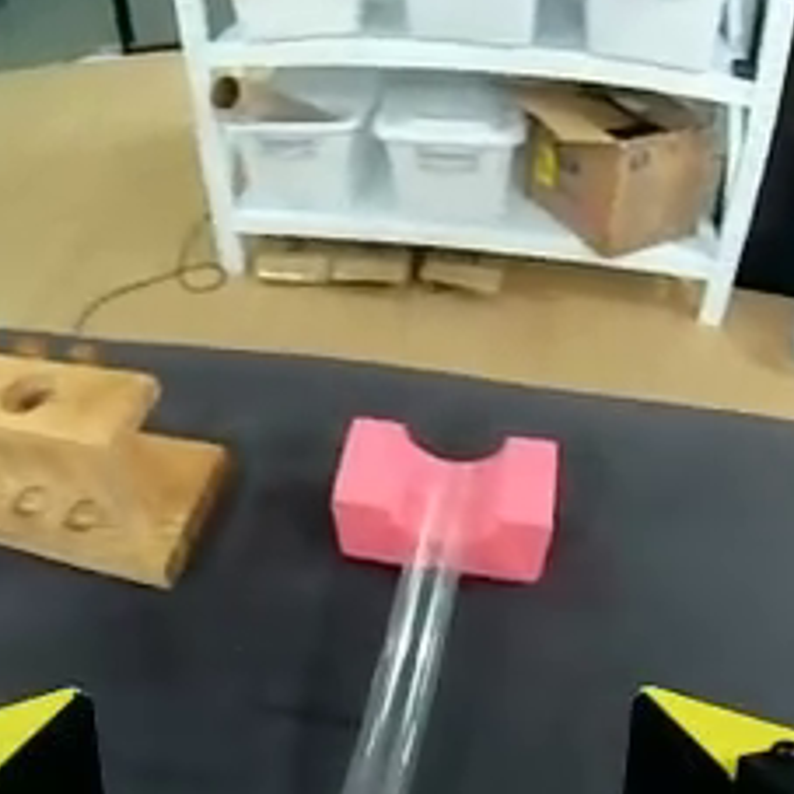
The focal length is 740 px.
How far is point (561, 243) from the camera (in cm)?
149.6
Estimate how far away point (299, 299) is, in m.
1.659
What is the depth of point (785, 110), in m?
1.296
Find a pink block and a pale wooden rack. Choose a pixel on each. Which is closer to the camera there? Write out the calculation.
Pink block: pixel (508, 491), depth ≈ 26.7 cm
Pale wooden rack: pixel (57, 428), depth ≈ 22.9 cm
Comparison: 22.9 < 26.7
Answer: pale wooden rack
